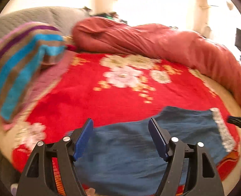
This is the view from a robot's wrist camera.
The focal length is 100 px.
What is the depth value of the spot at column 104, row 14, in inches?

Its depth is about 49.3 in.

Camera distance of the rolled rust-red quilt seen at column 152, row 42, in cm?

Its depth is about 52.7 cm.

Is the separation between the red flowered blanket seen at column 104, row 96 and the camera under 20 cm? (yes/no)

No

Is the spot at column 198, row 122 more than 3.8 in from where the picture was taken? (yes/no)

Yes

